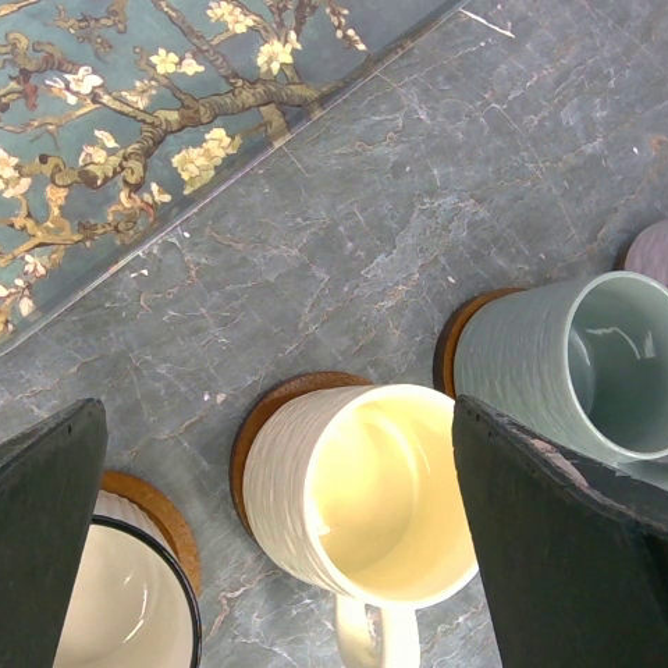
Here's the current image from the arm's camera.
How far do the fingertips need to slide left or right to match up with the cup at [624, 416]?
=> right 0.185 m
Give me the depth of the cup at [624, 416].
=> about 0.321 m
